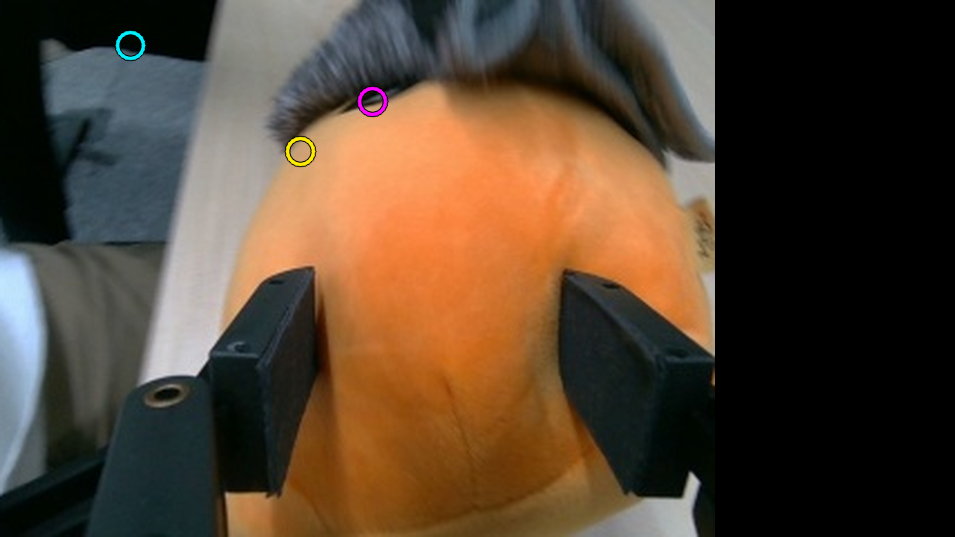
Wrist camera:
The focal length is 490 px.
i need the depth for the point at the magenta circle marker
Approximately 5.2 inches
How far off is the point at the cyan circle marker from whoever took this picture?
Approximately 50.2 inches
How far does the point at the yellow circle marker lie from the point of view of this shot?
Approximately 5.0 inches
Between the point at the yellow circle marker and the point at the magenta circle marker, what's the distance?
Approximately 1.0 inches
